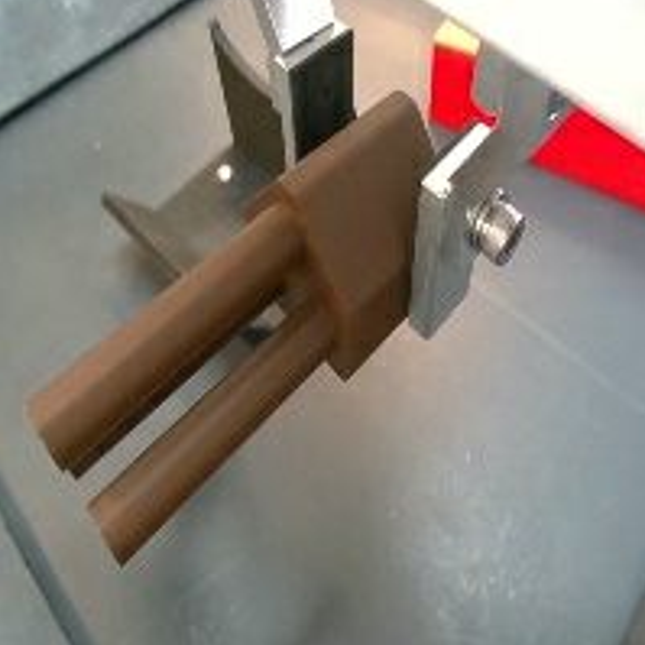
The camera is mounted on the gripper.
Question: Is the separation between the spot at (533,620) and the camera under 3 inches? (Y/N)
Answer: N

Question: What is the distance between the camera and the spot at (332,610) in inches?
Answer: about 8.9 inches

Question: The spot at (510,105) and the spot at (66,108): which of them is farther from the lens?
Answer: the spot at (66,108)

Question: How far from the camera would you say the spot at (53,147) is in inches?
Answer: about 16.0 inches

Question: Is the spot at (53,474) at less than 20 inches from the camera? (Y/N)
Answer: Y

